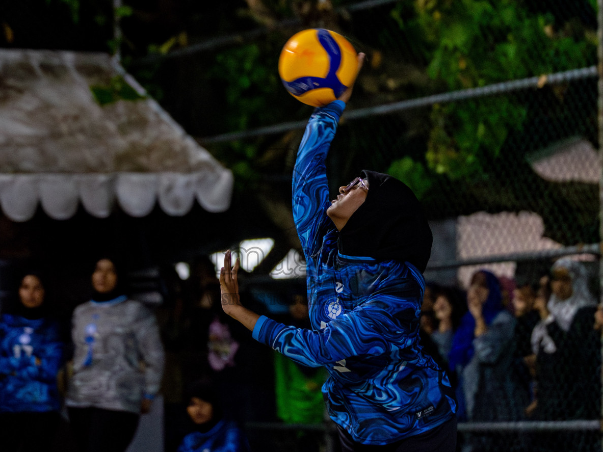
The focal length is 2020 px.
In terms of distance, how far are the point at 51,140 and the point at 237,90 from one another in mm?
1528

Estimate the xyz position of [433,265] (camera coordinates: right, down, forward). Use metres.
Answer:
(0.81, 0.24, 12.41)

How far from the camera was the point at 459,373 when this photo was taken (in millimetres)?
12375

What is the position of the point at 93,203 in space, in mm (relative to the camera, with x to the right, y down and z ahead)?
(-1507, -166, 14598)

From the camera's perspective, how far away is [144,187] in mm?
14788

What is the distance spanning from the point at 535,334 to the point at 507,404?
480mm

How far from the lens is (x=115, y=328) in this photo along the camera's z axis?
525 inches

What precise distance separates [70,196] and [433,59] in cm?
296

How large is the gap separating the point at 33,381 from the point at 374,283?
7290 mm

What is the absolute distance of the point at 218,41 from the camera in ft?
50.3

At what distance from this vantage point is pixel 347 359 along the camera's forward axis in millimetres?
6220

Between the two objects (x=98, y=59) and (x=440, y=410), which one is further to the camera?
(x=98, y=59)

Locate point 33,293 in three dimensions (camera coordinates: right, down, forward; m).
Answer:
(-1.76, 0.45, 13.26)

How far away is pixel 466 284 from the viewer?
14049mm

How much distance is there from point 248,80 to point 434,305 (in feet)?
12.0

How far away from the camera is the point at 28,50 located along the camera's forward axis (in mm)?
17326

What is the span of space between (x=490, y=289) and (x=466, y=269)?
5.80ft

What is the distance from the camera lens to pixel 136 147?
623 inches

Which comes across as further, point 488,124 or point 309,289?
point 488,124

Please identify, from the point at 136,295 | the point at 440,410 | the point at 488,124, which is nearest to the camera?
the point at 440,410

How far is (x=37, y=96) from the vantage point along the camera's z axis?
16452mm

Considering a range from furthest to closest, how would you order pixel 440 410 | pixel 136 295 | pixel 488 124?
1. pixel 136 295
2. pixel 488 124
3. pixel 440 410

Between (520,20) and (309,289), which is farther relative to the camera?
(520,20)
